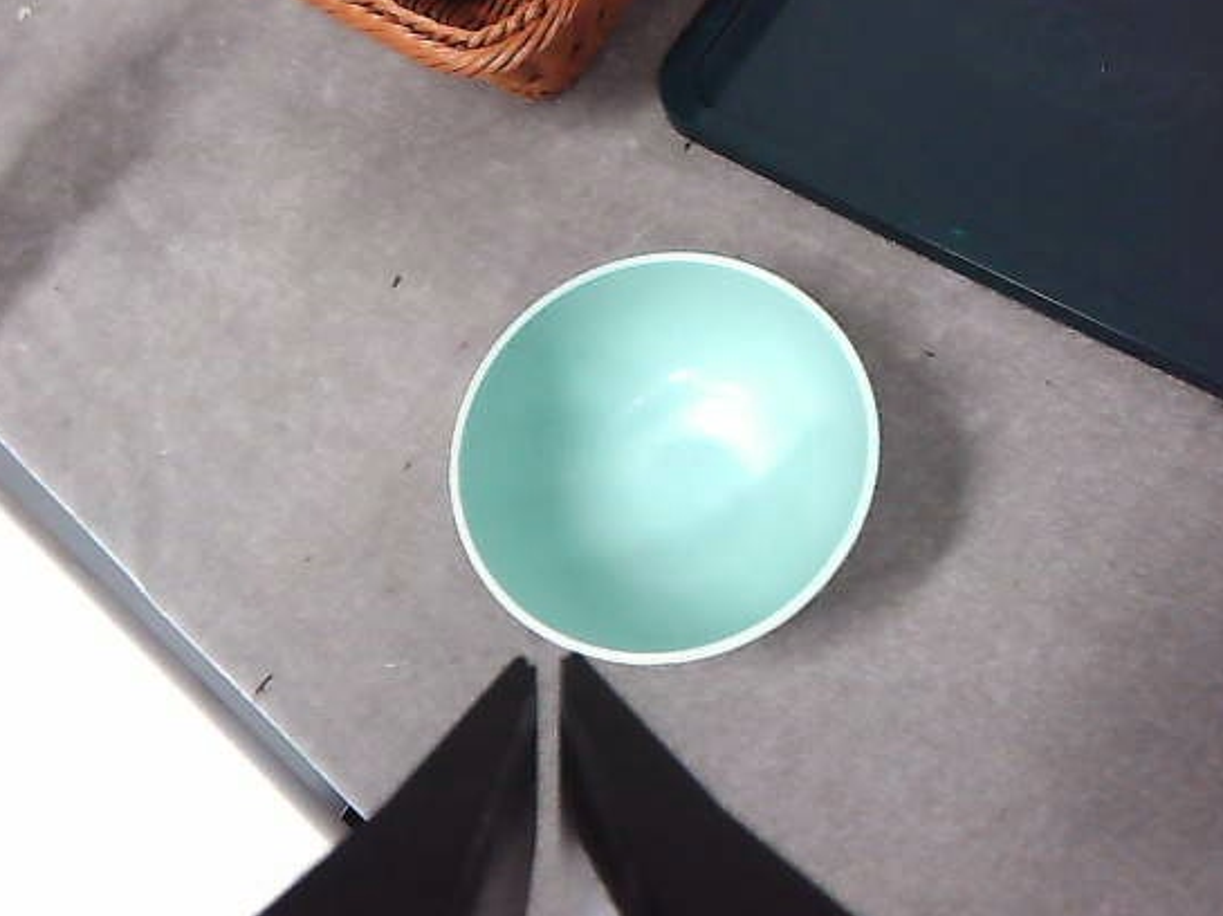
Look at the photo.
Input: For the slowest grab of the black tray seen at <1001, 88>, should the gripper parked at the left or right edge of the picture be used?
Output: left
Input: If something struck the black tray seen at <1001, 88> on its left as seen in the photo, would the black tray seen at <1001, 88> move toward the edge or the middle of the frame?
Output: the edge
